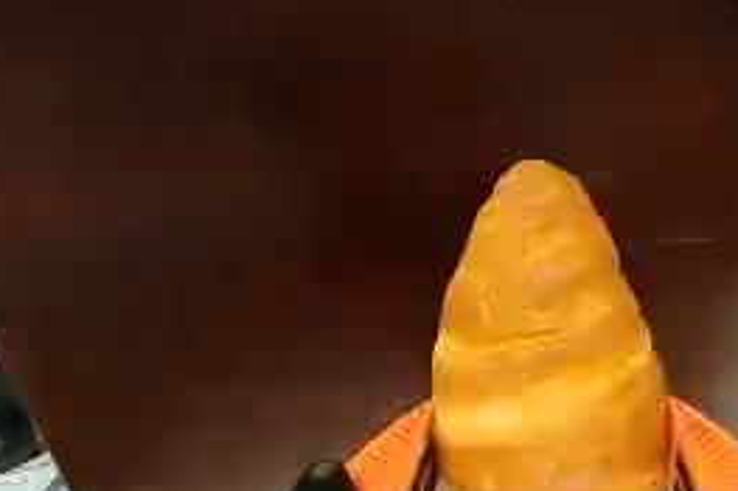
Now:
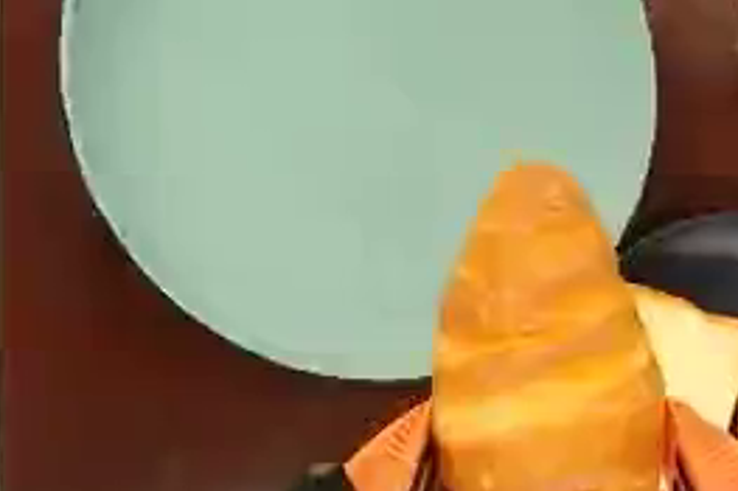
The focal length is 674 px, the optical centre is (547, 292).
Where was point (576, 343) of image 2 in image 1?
moved
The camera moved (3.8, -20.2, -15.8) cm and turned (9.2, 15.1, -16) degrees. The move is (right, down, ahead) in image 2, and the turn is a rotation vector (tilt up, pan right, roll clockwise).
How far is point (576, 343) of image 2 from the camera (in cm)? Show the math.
Match in image 1: it moved, so can't triangulate
Depth by eye ≈ 16.6 cm
